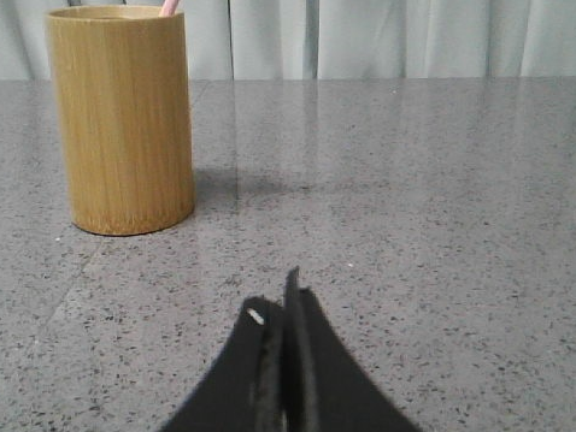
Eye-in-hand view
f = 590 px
> Does the spot at pixel (33, 76) fall at a range of less than 610 millimeters from the camera?
nope
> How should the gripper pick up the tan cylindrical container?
Grip its sides gently and keep it upright
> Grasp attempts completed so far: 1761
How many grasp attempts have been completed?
1761 grasp attempts
> Depth-wise, how much farther is the spot at pixel (33, 18) than the spot at pixel (236, 409) (millimeters)?
651 millimeters
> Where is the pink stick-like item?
In the bamboo-like cup
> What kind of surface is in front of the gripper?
It is a grey, speckled surface that looks like stone.
> I'm trying to tell which is farther from the camera, the holder @ (124, 117) or the spot at pixel (162, 378).
the holder @ (124, 117)
